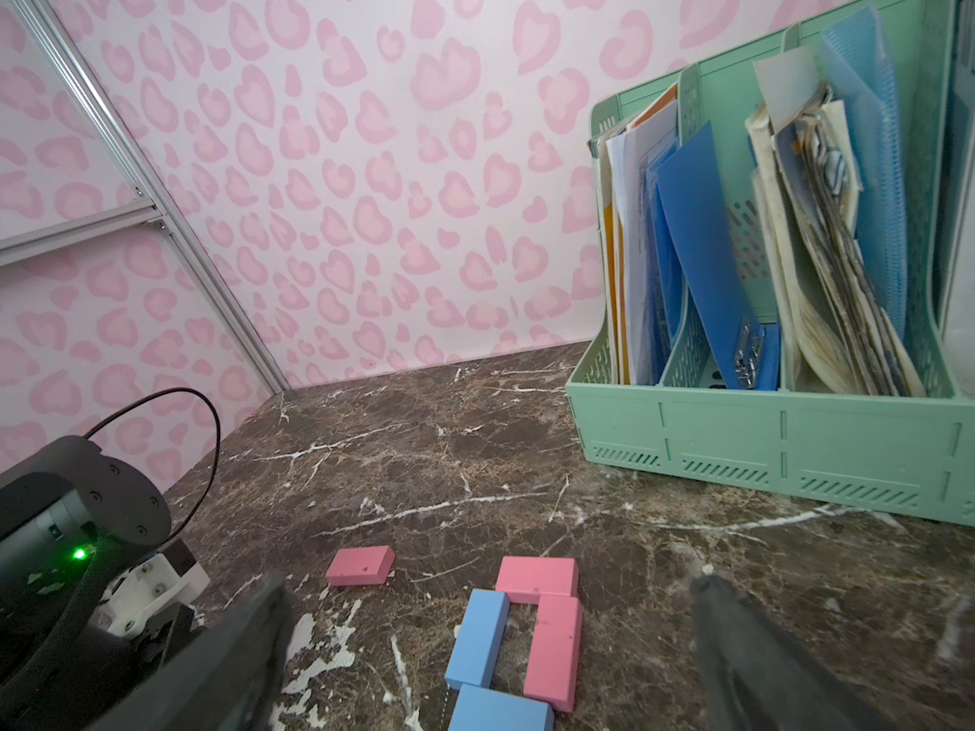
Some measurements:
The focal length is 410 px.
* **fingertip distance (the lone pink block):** 34.0 cm
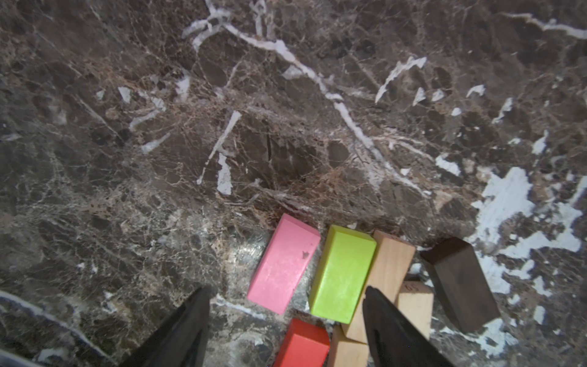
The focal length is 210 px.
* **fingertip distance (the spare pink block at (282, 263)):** 4.5 cm
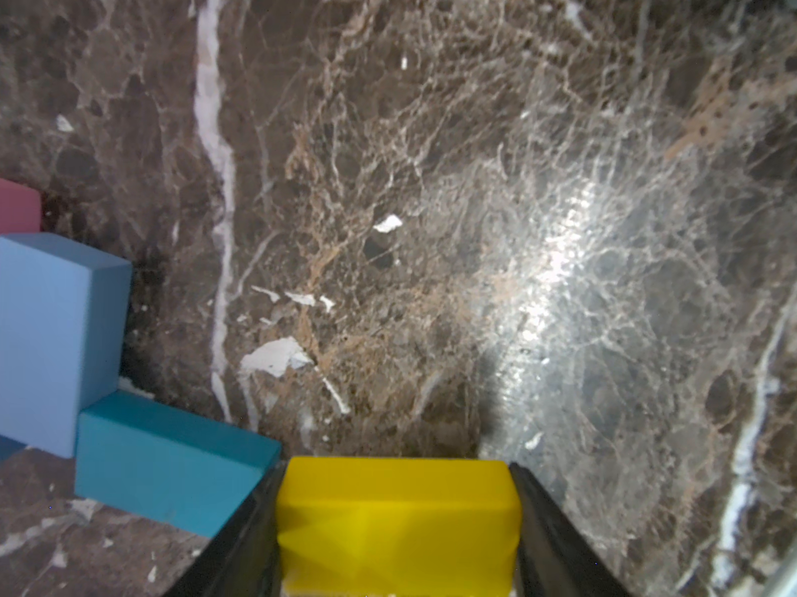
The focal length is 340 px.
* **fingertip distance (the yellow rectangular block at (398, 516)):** 1.5 cm
